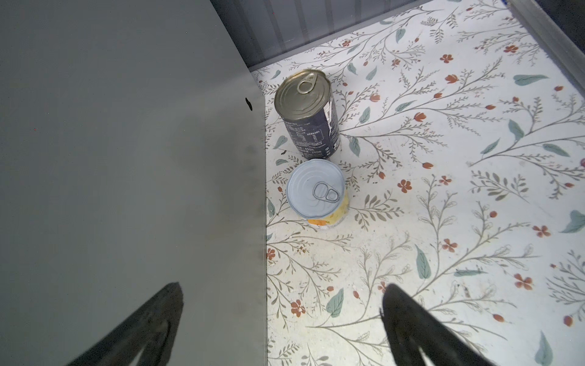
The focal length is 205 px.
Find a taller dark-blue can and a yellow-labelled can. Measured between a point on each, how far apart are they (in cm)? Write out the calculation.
Taller dark-blue can: pixel (306, 114), depth ≈ 24.7 cm
Yellow-labelled can: pixel (318, 195), depth ≈ 25.2 cm
Difference across the image ≈ 9.3 cm
Depth difference = 25.2 − 24.7 = 0.5 cm
Total distance = √(difference across the image² + depth difference²) = √(9.3² + 0.5²) = 9.3 cm
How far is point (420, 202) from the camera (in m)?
0.261
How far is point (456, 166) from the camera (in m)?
0.262
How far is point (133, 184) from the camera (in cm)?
13.5
